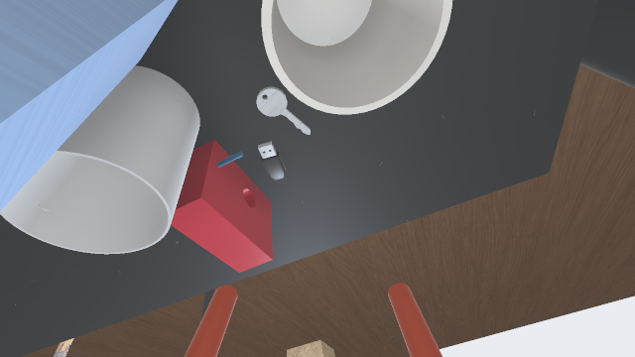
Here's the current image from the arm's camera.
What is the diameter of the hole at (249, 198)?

about 18 mm

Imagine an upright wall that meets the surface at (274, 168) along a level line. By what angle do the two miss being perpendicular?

about 0°

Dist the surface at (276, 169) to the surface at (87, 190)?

about 129 mm

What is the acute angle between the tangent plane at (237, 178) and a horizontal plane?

about 90°

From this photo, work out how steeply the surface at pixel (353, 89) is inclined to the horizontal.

about 88°

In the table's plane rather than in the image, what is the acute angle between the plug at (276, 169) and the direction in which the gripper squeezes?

about 76°

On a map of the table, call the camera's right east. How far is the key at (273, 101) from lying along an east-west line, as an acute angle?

about 56°

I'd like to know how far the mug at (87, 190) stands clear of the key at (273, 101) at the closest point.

about 44 mm

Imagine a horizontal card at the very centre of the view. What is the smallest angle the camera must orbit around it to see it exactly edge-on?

about 47°

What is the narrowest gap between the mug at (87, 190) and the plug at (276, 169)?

about 46 mm

